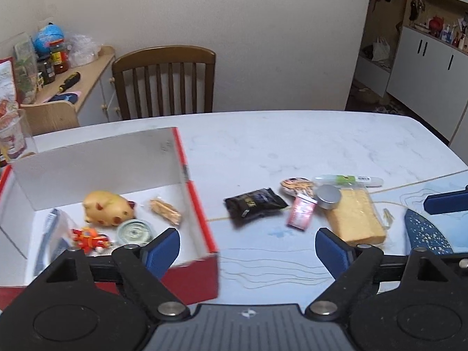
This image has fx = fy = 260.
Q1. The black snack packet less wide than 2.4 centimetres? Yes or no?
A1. No.

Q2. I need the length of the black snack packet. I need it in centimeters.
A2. 7.9 centimetres.

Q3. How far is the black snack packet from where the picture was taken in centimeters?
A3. 35.8 centimetres.

